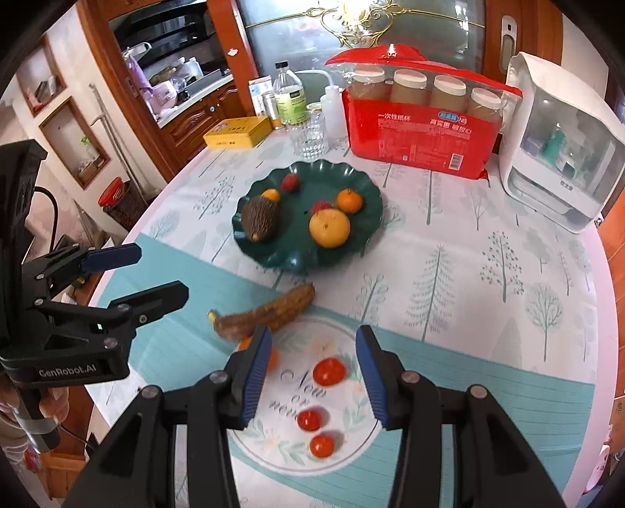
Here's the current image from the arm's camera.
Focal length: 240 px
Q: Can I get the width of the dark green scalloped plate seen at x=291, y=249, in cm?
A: 23.9cm
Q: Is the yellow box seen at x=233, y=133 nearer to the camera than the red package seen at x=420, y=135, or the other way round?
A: the red package
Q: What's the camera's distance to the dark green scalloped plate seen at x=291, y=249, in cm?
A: 35.0cm
